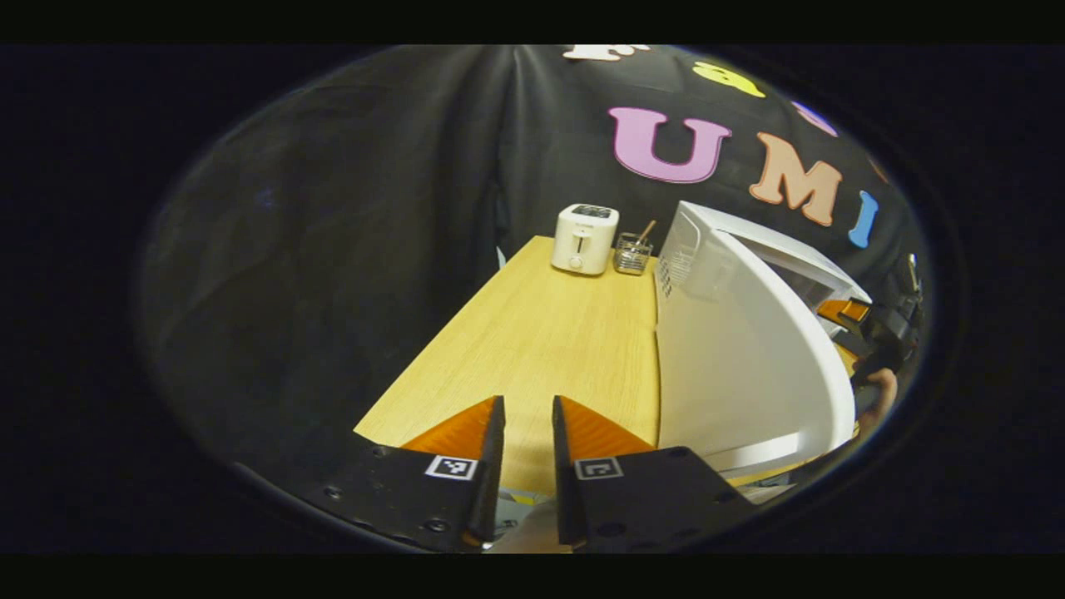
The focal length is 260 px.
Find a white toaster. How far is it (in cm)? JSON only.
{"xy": [586, 227], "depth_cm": 50.8}
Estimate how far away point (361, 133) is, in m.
0.273
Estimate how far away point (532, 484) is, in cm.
22.2
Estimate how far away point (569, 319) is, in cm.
46.2
